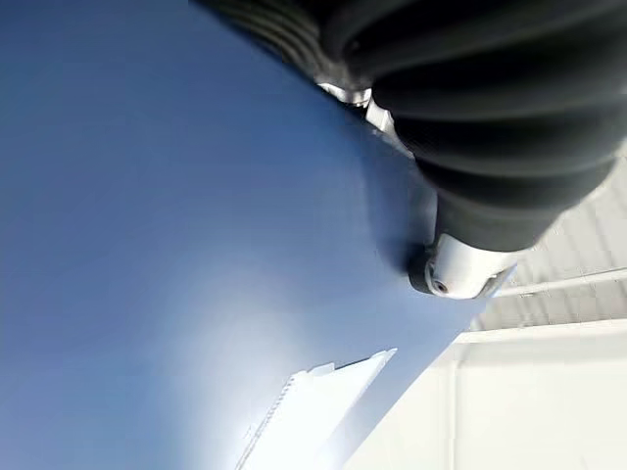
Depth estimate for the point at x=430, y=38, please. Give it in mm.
~48 mm.

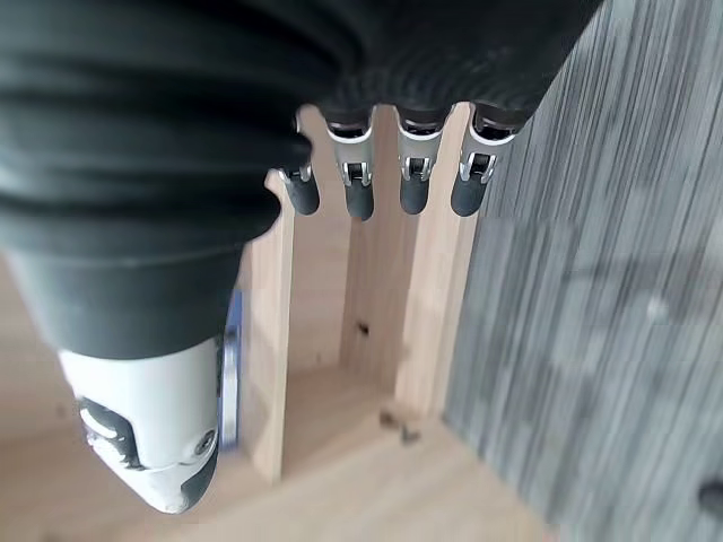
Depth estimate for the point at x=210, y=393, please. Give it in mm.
~73 mm.

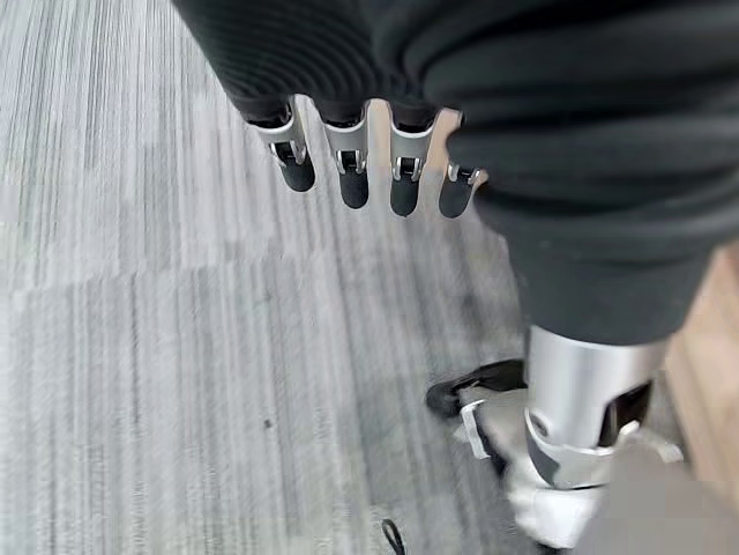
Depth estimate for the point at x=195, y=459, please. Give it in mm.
~539 mm.

